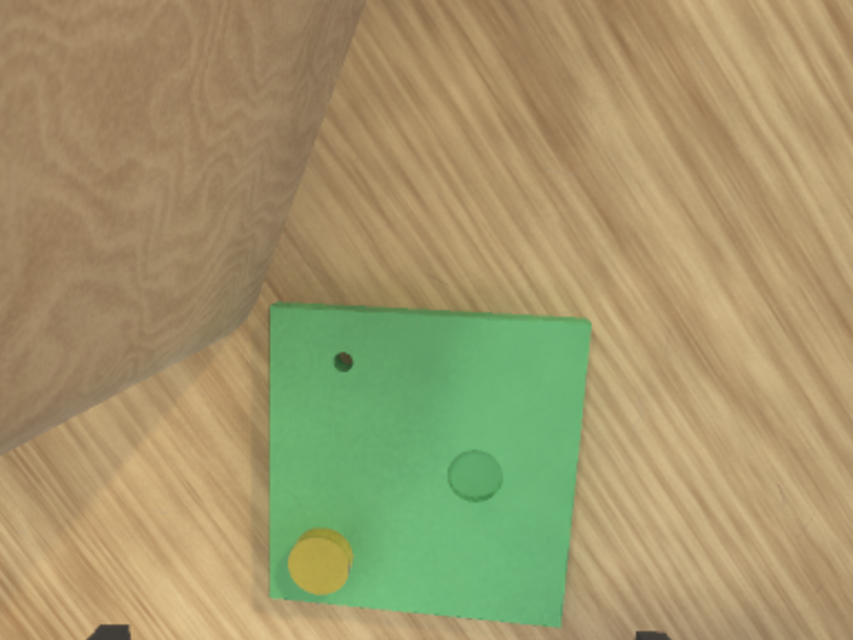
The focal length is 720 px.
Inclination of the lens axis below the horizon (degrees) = 80
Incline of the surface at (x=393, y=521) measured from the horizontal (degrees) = 0
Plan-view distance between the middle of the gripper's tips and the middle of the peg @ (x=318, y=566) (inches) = 2
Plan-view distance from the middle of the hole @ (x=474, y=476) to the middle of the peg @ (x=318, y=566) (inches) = 2
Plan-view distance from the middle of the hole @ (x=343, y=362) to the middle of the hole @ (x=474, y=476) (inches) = 2
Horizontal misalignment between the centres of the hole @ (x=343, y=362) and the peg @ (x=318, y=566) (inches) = 3
